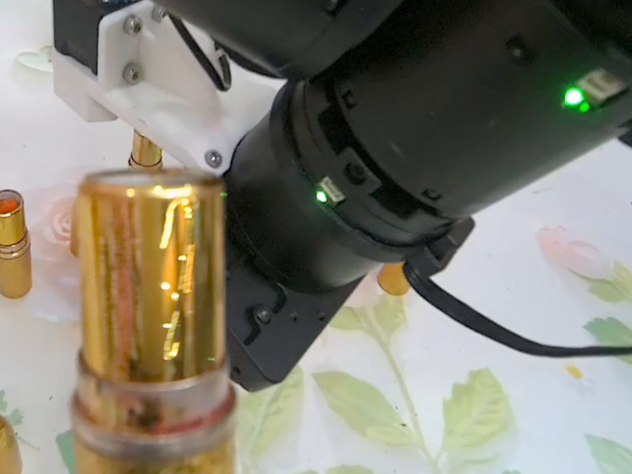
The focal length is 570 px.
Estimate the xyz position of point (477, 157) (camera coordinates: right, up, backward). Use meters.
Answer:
(0.032, 0.016, -0.134)

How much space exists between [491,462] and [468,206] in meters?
0.190

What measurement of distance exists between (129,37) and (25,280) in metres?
0.143

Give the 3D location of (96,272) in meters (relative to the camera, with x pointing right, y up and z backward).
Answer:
(-0.024, -0.004, -0.059)

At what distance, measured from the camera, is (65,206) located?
315mm

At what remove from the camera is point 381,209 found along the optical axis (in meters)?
0.151

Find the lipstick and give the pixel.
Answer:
(154, 451)

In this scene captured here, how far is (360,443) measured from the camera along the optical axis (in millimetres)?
286

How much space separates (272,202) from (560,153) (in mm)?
68

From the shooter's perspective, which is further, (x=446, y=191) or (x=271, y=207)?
(x=271, y=207)

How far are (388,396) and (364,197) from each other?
179 millimetres

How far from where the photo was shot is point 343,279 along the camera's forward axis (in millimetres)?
183

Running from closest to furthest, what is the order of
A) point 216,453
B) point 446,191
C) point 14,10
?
point 216,453, point 446,191, point 14,10

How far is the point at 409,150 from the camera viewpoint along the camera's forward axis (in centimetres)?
13.7

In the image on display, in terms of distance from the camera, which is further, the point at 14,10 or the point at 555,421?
the point at 14,10

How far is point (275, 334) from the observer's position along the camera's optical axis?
17.8 centimetres

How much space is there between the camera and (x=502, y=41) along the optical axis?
0.384ft

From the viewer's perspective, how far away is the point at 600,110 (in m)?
0.123
